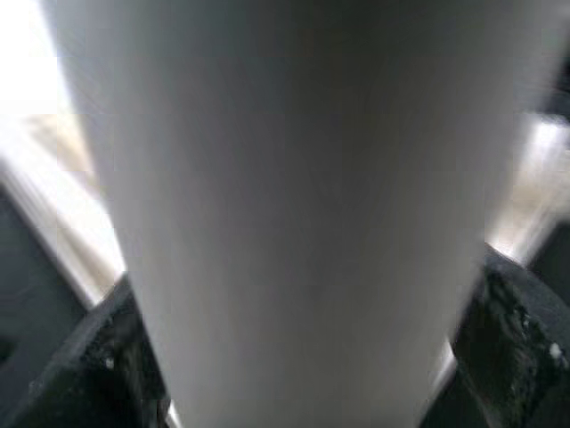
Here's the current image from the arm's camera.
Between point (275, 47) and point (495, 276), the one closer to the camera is point (275, 47).
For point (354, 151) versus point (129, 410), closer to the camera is point (354, 151).
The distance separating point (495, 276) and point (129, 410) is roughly 3 in.
